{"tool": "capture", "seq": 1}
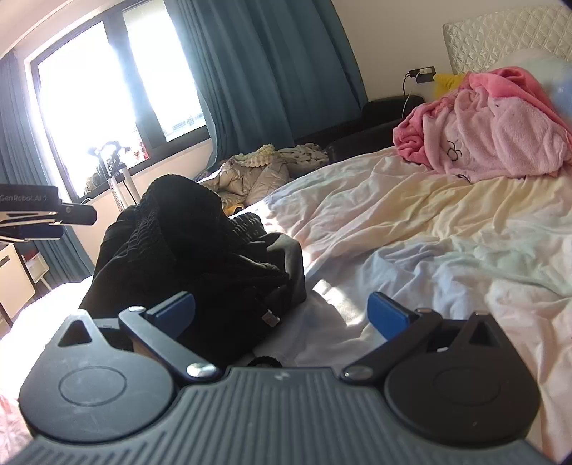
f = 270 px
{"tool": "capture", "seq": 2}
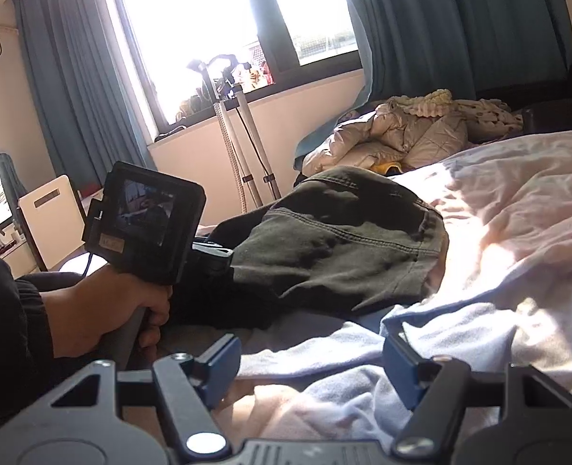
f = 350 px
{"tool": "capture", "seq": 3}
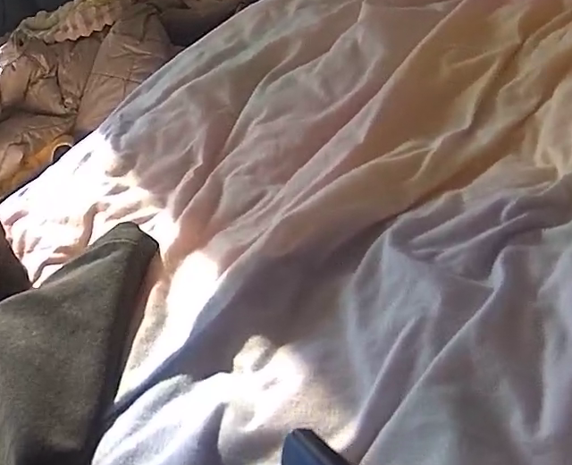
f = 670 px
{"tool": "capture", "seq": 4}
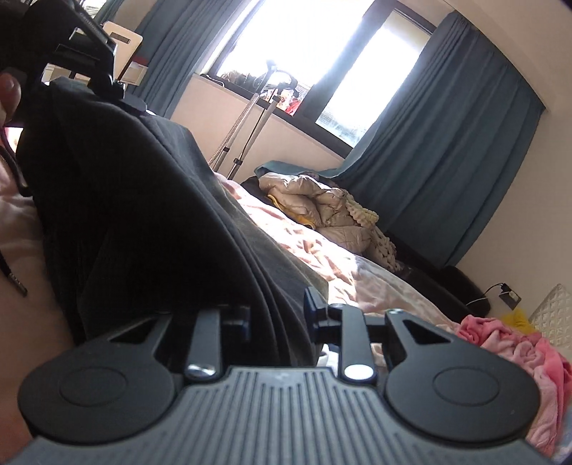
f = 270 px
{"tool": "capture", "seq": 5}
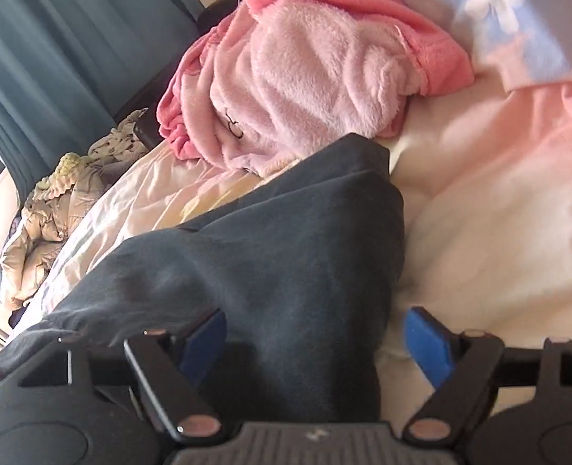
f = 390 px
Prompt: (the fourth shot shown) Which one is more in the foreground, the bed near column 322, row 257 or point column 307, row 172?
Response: The closer one is the bed near column 322, row 257.

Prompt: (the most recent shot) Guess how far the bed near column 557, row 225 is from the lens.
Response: The depth is 18.1cm.

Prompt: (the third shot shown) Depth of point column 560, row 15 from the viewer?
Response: 47.2cm or so.

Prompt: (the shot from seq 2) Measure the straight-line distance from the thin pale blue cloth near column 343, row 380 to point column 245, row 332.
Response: About 14.3cm apart.

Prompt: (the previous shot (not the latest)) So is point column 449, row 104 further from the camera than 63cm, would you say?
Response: yes

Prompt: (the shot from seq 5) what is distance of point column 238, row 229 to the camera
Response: It's 30.7cm away.

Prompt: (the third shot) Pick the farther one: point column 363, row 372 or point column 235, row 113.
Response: Point column 235, row 113 is further away.

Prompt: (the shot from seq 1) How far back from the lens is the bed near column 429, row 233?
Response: About 38.1cm.

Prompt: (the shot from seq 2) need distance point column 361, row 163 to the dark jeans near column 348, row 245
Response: ~84.5cm

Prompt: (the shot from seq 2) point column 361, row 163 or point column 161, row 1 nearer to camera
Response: Point column 361, row 163, I think.

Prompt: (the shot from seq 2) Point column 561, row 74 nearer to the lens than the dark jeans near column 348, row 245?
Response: no

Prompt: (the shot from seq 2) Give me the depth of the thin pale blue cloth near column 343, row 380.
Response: About 25.8cm from the camera.

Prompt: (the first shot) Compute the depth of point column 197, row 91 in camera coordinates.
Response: Approximately 145.6cm.

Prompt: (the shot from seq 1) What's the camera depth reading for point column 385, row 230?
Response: Its depth is about 40.8cm.

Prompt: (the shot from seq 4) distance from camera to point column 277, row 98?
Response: Depth: 130.8cm.

